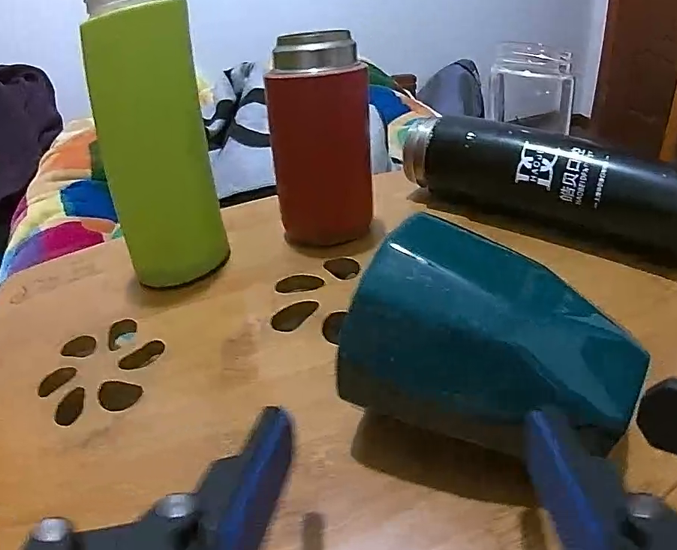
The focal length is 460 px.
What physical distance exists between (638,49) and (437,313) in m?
2.451

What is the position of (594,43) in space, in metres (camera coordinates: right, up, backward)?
(1.330, 1.297, -2.005)

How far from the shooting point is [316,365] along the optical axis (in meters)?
0.202

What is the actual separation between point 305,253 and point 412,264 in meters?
0.160

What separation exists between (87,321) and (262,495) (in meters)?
0.211

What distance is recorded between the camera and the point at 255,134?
20.89 inches

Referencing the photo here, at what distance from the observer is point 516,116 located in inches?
12.20

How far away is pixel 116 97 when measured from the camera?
0.677ft

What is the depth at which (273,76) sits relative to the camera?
23.8 cm

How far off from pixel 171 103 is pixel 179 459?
0.565ft

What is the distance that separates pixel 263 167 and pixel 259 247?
21.2cm

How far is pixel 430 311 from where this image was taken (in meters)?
0.125

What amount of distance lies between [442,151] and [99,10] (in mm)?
231

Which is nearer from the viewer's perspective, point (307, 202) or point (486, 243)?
point (486, 243)

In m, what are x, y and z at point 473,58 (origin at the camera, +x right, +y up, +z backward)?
(0.585, 1.012, -1.900)

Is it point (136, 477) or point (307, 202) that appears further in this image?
point (307, 202)

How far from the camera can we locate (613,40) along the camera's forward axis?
73.90 inches

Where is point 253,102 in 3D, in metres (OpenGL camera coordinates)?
(-0.120, 0.231, -0.586)

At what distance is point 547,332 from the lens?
0.116m

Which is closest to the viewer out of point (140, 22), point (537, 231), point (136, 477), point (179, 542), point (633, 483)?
point (179, 542)

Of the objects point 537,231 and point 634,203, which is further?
point 537,231

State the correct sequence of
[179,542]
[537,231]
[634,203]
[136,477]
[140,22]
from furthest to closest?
[537,231] → [634,203] → [140,22] → [136,477] → [179,542]

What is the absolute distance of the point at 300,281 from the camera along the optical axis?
261 mm
